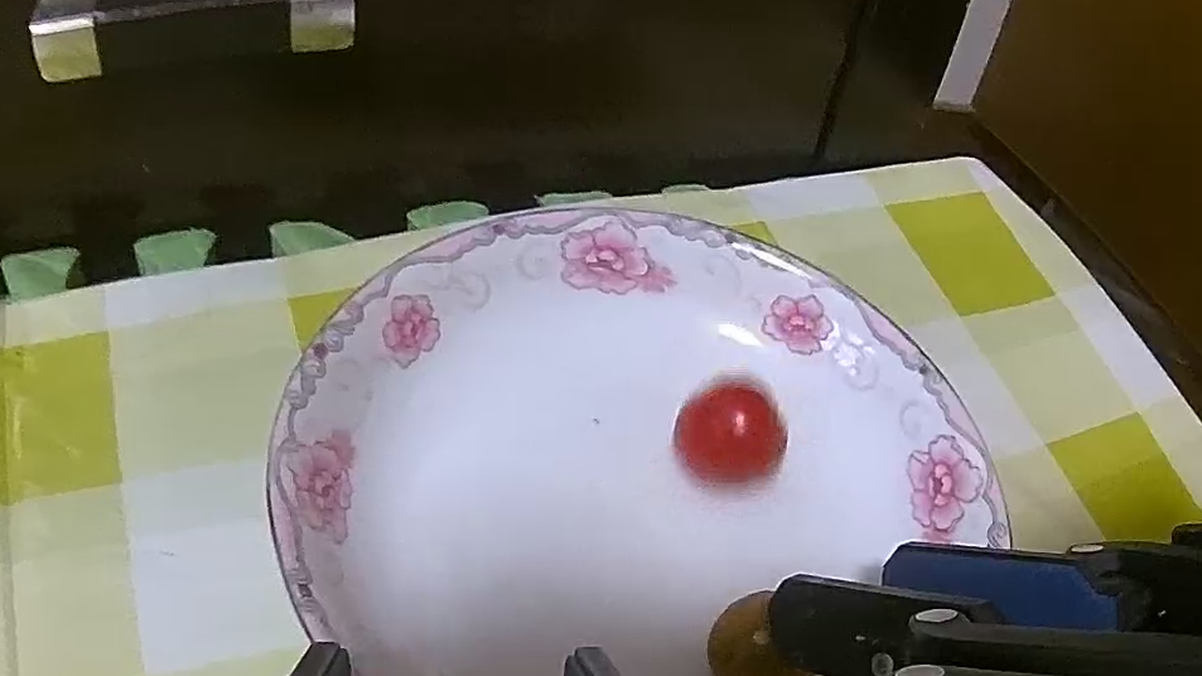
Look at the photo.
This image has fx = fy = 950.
Operator: Keeping the small red tomato at (728, 426) where it is, which way must the flowered plate at (482, 501) be moved to reach it, right or left?
Robot: right
Operator: Is the small red tomato at (728, 426) narrow enough for gripper fingers that max out at 4 centimeters? Write 1 for yes and 0 for no.
Robot: 1
